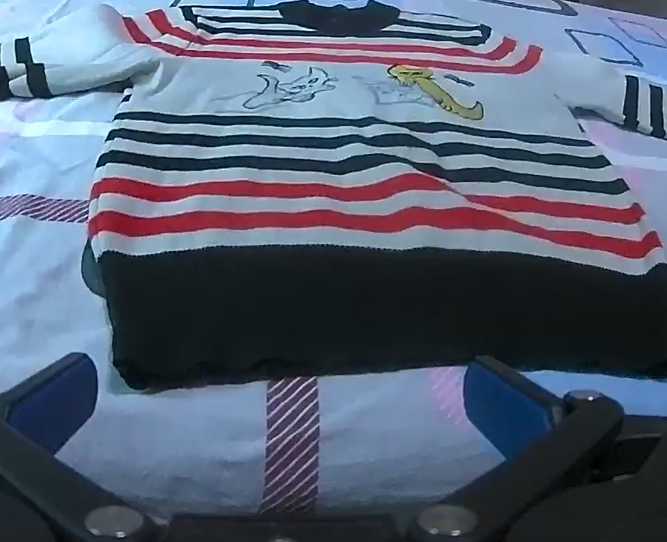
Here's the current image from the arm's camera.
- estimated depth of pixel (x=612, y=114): 53.9 centimeters
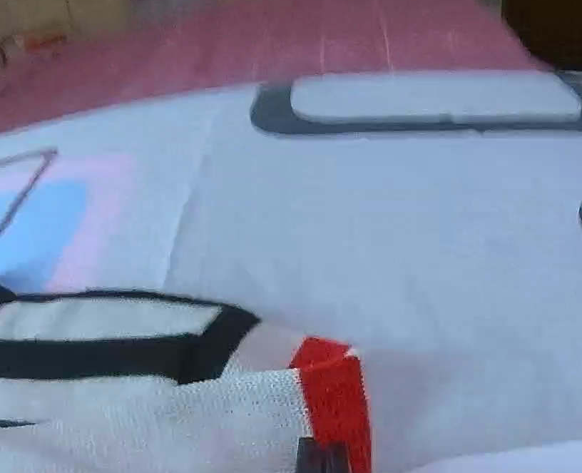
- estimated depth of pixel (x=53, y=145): 37.3 centimeters
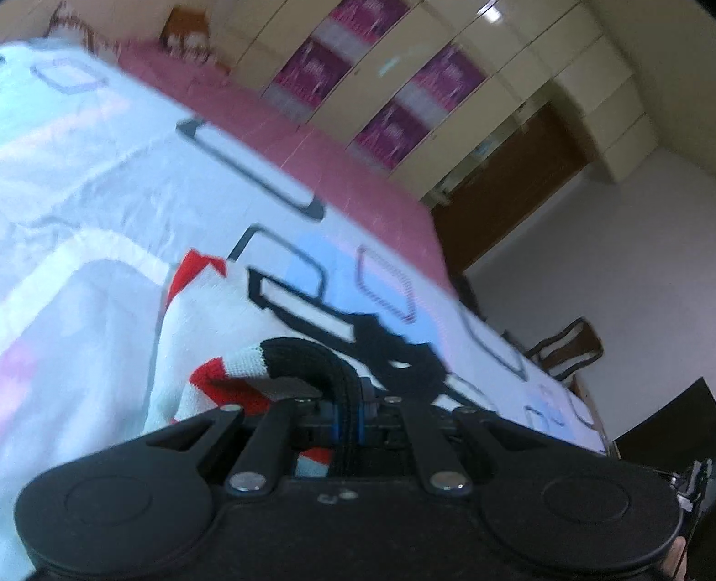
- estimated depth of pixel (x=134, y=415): 14.2 centimeters
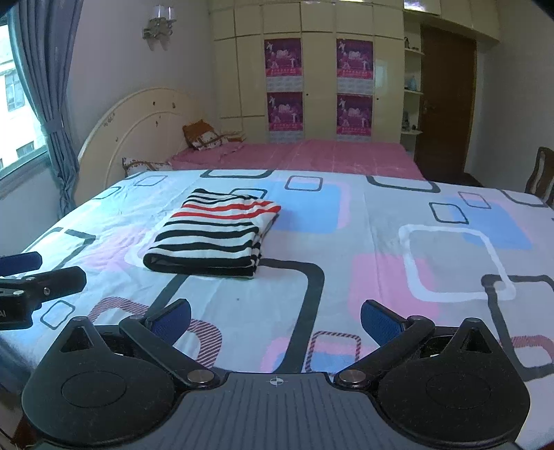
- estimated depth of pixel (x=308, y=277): 38.2 centimeters
